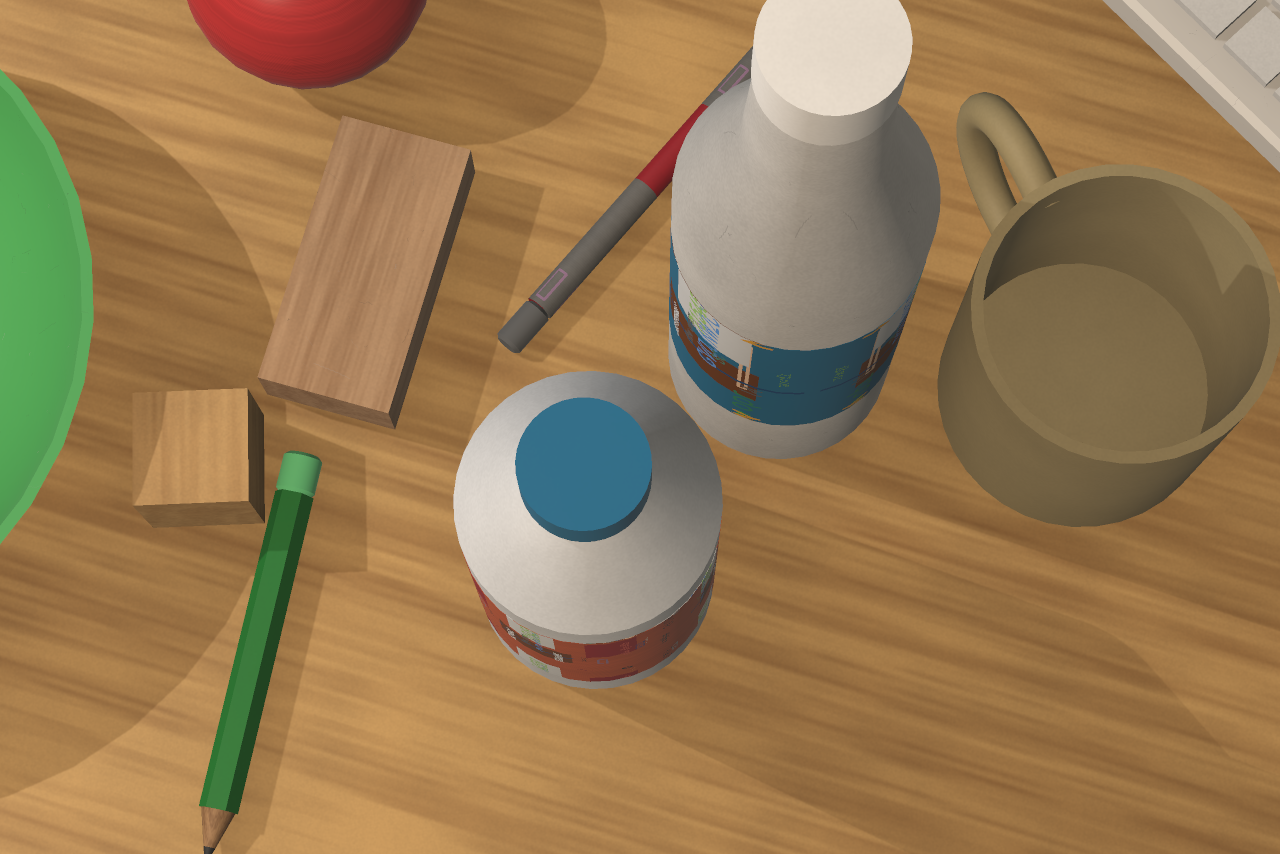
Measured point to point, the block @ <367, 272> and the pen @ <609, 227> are 2.7 in apart.
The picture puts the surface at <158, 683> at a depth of 28.1 in.
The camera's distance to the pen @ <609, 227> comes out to 28.9 in.
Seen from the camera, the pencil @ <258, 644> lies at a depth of 27.8 in.
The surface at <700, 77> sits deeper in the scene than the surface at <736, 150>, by 7.4 in.
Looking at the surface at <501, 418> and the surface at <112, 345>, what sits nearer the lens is the surface at <501, 418>.
